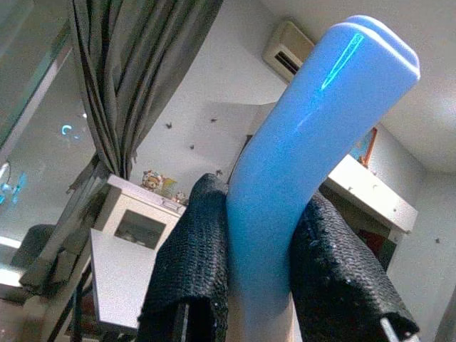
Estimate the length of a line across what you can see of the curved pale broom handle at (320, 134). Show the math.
Physical size: about 7.9 cm
Edge pixels: (237, 298), (378, 22)
Size in the image = sqrt((378 - 237)^2 + (298 - 22)^2) = 310 px
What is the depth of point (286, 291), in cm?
7.8
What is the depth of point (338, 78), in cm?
6.7
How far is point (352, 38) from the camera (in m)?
0.066
